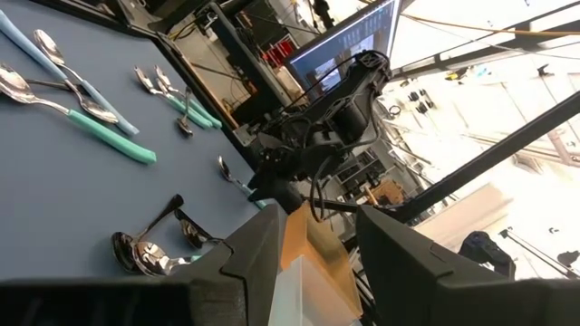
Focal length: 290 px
The actual distance between the surface at 512,219 and the surface at 457,92 is close to 6.4 feet.
Judging by eye, the surface at 512,219 is 13.1 feet from the camera.
The depth of the surface at 533,155 is 13.3 feet.
Relative to the camera, the surface at 451,214 sits at a depth of 14.6 feet.
The surface at 552,220 lies at roughly 12.2 feet from the camera.
The surface at 457,92 has a depth from the camera of 14.1 feet.
